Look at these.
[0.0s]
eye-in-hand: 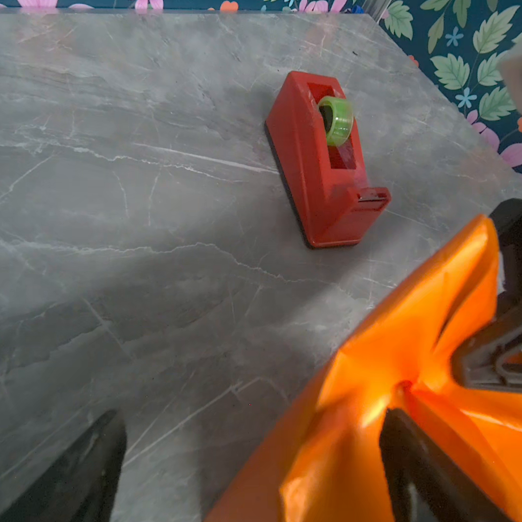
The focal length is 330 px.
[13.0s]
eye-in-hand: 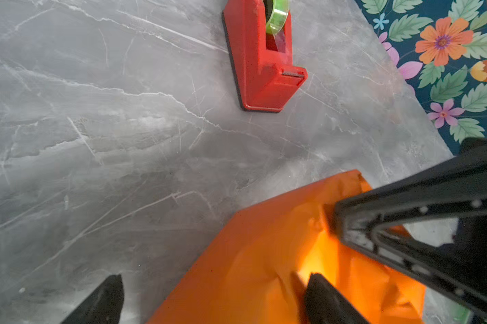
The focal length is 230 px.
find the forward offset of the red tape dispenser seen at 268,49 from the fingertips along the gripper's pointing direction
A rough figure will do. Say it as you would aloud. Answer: Nine inches
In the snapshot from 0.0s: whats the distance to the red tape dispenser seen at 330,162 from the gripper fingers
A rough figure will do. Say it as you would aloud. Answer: Ten inches
